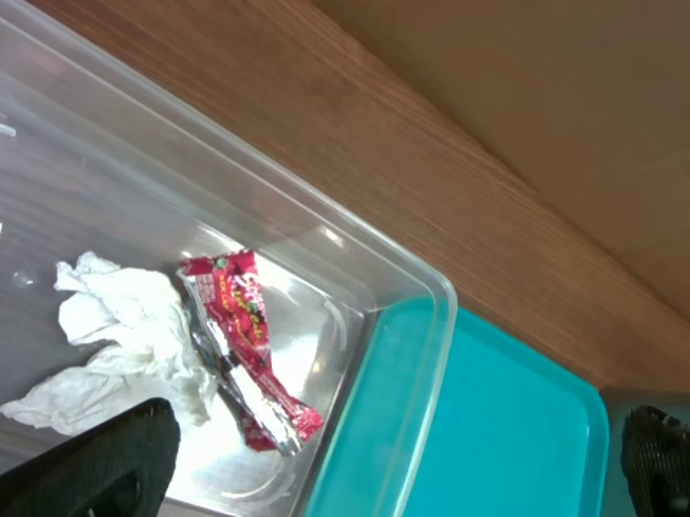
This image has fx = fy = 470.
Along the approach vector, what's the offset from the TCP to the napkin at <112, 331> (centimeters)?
14.9 centimeters
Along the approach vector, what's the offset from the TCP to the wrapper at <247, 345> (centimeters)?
16.2 centimeters
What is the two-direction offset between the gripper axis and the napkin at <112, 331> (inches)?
left: 6.5 inches, down: 3.2 inches
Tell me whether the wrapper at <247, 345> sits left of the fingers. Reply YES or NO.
YES
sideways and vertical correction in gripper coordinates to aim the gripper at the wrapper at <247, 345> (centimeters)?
left: 9.4 centimeters, down: 10.0 centimeters
